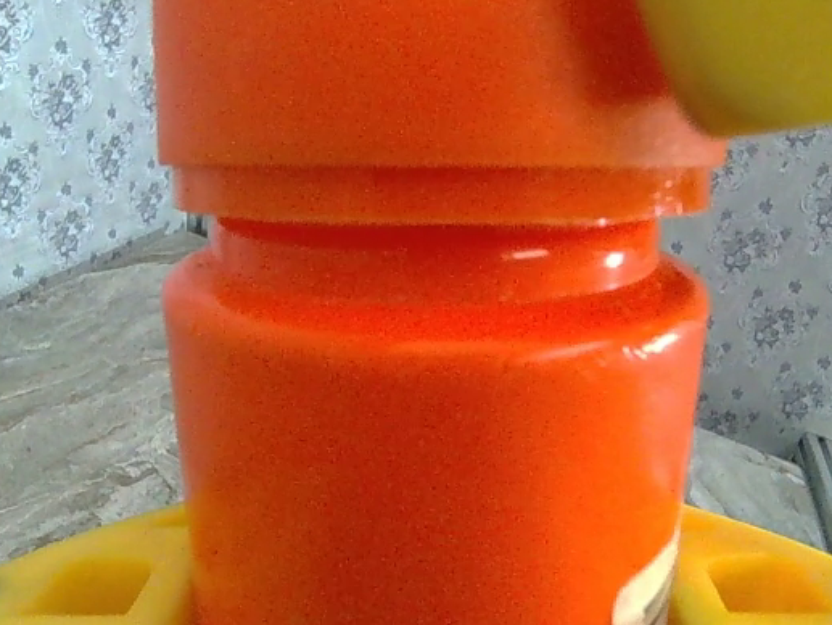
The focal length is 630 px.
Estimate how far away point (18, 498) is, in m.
0.384
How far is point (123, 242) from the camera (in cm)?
68.9
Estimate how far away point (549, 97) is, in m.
0.041
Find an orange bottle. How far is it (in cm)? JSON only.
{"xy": [436, 334], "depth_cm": 4.5}
